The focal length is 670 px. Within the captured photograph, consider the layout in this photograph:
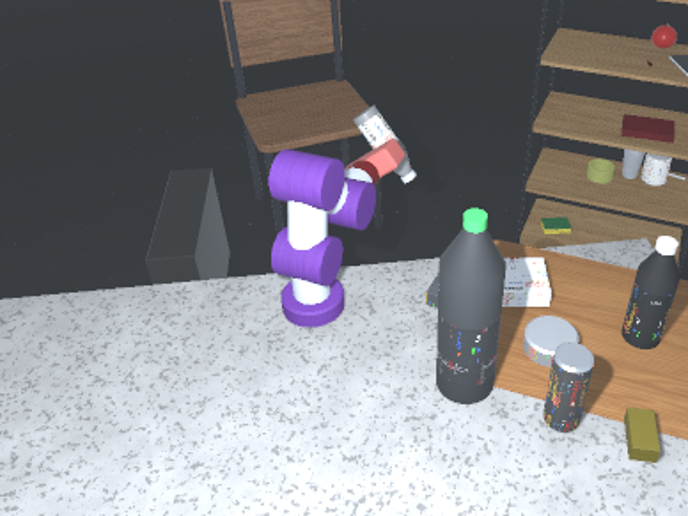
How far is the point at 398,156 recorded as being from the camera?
1182 millimetres

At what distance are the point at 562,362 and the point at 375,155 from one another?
51.0 centimetres

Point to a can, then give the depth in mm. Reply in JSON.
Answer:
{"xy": [547, 337], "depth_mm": 1013}

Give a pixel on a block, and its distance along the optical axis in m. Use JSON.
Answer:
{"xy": [642, 435], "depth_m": 0.873}

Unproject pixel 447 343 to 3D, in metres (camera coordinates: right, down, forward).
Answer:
(0.144, 0.117, 0.912)

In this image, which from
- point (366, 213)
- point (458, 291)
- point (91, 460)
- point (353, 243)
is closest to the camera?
point (458, 291)

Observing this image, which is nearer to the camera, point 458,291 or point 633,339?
point 458,291

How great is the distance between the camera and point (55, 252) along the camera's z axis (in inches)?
103.49

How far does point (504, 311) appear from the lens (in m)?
1.11

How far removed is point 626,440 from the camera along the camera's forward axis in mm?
898

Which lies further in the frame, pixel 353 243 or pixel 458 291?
pixel 353 243

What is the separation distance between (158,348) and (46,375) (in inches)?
6.36

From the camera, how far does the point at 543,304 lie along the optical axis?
1.11 metres

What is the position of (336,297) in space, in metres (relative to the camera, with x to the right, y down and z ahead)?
(-0.011, 0.064, 1.123)

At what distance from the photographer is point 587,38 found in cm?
213.2

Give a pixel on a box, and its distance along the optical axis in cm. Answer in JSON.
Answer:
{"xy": [525, 282], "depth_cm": 111.2}

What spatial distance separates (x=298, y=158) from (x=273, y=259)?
0.17m

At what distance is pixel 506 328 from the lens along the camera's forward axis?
1.08 metres

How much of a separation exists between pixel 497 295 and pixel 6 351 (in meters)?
0.79

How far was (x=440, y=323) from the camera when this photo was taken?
909 mm
